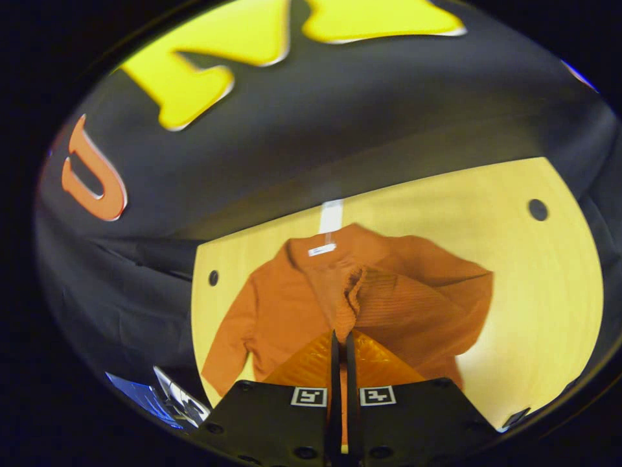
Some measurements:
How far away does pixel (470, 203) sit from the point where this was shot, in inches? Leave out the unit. 12.7
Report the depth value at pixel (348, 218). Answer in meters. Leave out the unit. 0.446
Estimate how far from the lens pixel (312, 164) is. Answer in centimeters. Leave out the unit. 30.6
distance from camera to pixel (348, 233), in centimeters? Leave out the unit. 40.8
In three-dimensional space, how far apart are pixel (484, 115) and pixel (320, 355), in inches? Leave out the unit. 15.1
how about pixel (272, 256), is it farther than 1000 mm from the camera no
